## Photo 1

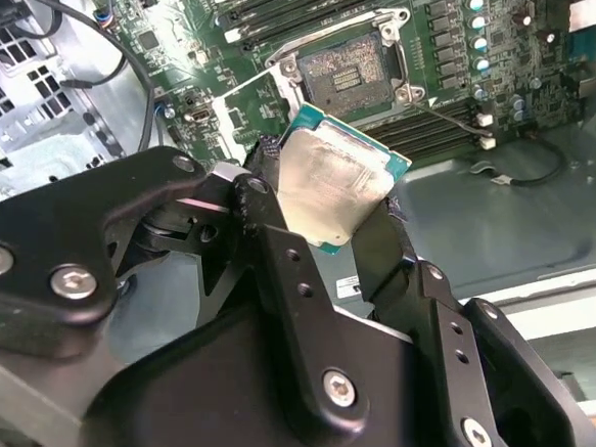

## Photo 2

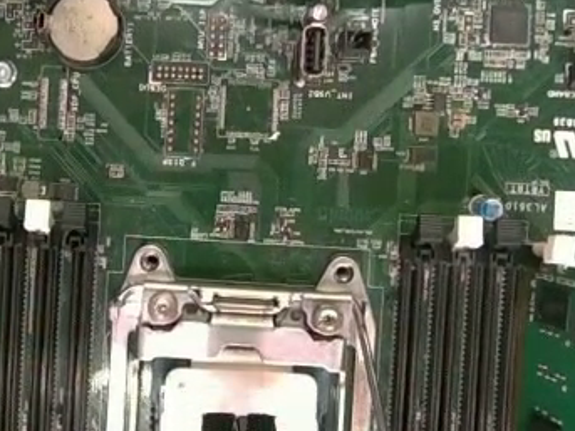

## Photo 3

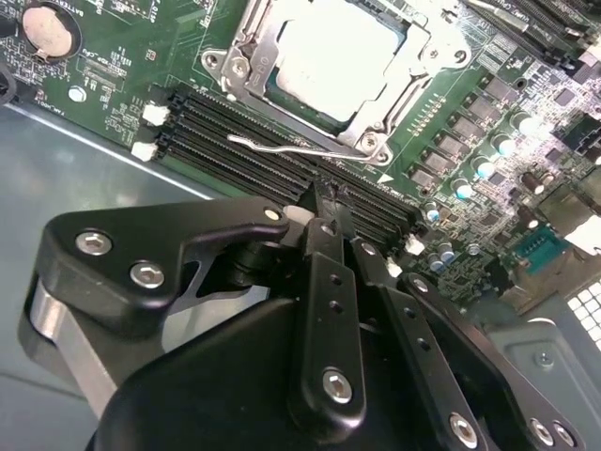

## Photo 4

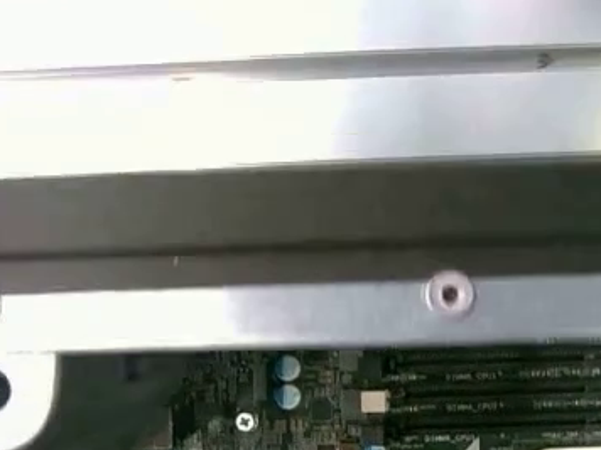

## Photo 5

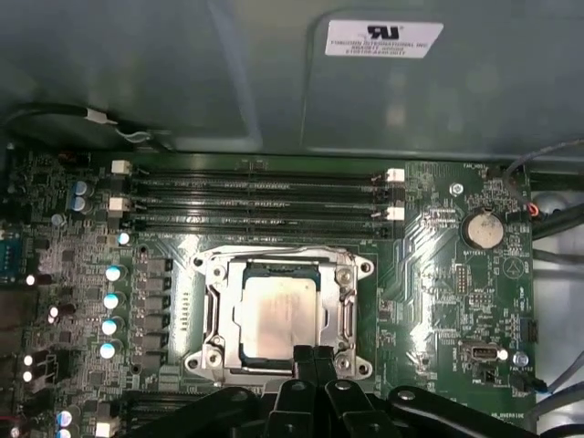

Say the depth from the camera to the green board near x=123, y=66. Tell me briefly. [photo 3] About 0.17m from the camera.
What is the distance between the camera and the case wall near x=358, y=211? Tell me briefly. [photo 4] Somewhere near 0.07m.
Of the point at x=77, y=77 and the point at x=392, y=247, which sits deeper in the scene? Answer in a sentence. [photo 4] I'd go with the point at x=77, y=77.
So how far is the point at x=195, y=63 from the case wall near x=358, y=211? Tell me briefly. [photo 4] Roughly 0.20m.
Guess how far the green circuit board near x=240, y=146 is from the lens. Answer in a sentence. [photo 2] The green circuit board near x=240, y=146 sits about 0.19m away.
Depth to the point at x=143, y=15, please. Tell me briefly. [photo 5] About 0.10m.
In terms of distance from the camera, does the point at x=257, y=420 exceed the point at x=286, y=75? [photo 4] nope
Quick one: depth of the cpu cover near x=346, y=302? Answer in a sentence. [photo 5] It's roughly 0.20m from the lens.
